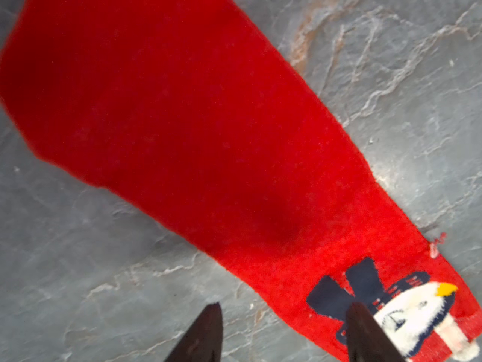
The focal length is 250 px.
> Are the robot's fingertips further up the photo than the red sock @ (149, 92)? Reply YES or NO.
NO
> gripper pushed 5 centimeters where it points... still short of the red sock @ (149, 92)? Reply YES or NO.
NO
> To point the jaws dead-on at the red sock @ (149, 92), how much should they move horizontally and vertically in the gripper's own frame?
left 1.8 inches, up 2.8 inches
